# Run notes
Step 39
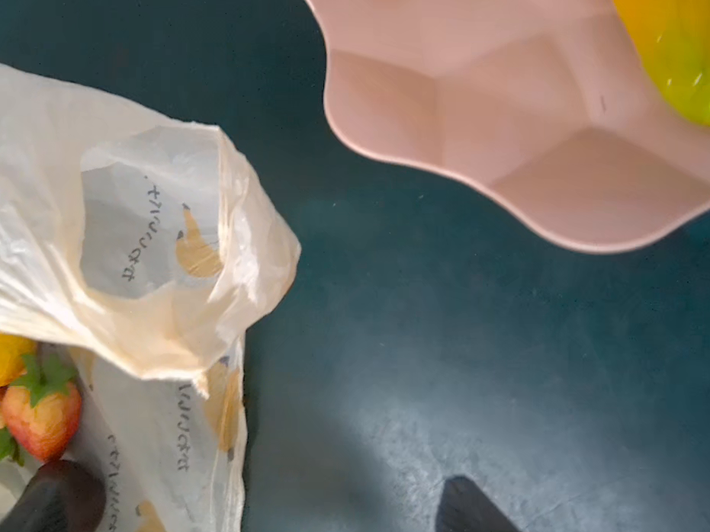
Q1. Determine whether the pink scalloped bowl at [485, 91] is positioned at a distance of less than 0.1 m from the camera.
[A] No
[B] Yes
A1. [A] No

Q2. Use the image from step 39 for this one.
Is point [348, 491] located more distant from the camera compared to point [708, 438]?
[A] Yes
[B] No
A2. [A] Yes

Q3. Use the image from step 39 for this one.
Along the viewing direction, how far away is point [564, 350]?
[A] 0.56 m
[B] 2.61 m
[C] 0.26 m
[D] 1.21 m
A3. [C] 0.26 m

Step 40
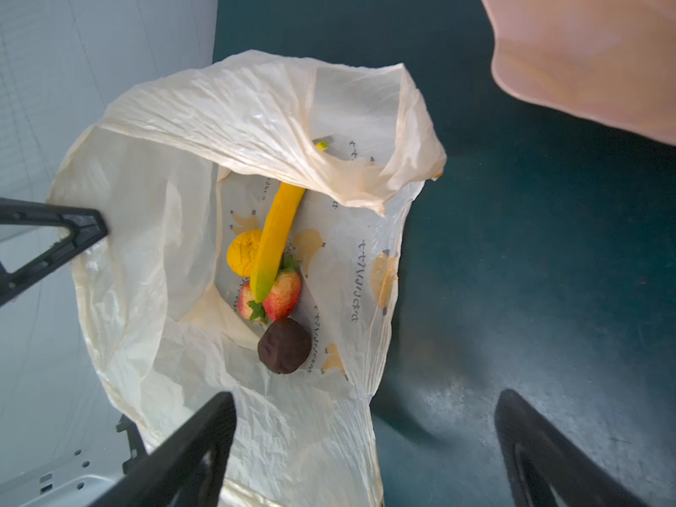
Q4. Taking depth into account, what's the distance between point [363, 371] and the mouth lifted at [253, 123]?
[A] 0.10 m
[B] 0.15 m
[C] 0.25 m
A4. [C] 0.25 m

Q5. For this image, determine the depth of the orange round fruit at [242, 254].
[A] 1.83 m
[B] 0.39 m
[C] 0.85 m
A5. [B] 0.39 m

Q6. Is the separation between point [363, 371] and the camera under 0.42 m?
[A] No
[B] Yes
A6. [B] Yes

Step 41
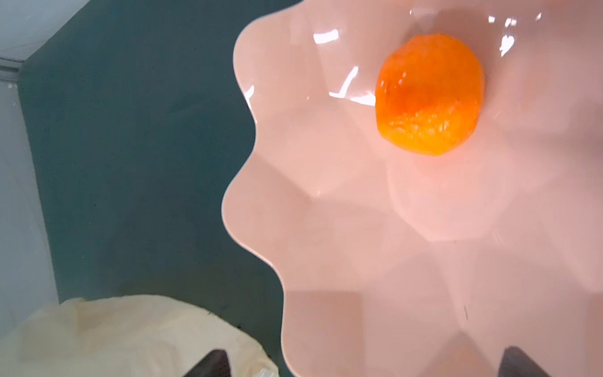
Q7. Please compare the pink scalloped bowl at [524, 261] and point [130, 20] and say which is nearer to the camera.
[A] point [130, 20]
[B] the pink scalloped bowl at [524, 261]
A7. [B] the pink scalloped bowl at [524, 261]

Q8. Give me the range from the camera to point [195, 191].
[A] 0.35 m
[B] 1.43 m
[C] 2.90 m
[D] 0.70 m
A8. [A] 0.35 m

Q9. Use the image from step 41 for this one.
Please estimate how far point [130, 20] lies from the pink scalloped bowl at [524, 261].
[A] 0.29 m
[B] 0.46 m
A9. [B] 0.46 m

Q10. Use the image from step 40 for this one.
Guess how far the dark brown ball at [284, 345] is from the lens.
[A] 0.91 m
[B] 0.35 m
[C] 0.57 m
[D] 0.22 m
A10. [B] 0.35 m

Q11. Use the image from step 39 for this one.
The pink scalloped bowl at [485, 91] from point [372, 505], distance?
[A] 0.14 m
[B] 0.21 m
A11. [B] 0.21 m

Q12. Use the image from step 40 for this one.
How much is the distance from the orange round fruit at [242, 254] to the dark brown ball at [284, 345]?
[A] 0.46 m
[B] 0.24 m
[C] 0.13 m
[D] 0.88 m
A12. [C] 0.13 m

